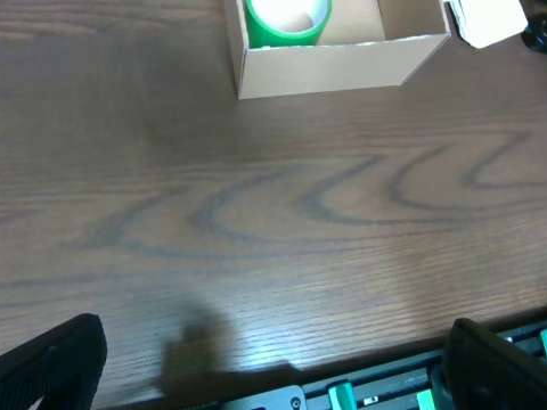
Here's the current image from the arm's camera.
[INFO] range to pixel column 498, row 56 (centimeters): 46
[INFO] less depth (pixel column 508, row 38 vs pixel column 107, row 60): pixel column 107, row 60
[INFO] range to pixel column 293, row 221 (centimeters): 38
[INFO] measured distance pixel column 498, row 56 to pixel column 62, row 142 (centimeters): 51
